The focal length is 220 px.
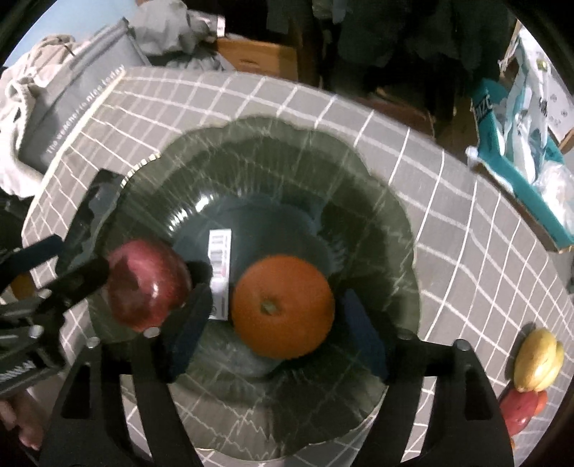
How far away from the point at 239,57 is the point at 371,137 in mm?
678

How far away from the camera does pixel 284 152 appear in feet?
0.525

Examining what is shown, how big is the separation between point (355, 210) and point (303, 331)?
0.082 metres

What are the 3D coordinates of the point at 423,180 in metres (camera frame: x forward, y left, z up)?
(0.155, -0.124, 0.045)

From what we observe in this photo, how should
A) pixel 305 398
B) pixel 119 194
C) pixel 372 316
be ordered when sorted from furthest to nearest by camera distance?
pixel 119 194 → pixel 305 398 → pixel 372 316

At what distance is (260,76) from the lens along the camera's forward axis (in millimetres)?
204

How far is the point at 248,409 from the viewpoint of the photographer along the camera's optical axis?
5.32 inches

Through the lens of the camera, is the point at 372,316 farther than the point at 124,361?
Yes

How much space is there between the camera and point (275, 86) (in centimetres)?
19.9

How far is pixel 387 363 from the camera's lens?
0.060 metres

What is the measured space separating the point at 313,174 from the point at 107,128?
0.330 m

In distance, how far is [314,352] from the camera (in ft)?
0.465

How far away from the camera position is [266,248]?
0.568 ft

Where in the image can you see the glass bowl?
(376,201)

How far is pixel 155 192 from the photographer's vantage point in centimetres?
17.6

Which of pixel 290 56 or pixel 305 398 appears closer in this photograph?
pixel 305 398

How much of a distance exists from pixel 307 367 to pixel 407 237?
0.365ft

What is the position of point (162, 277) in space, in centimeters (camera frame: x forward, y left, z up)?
(12.6, 7.3, -2.8)
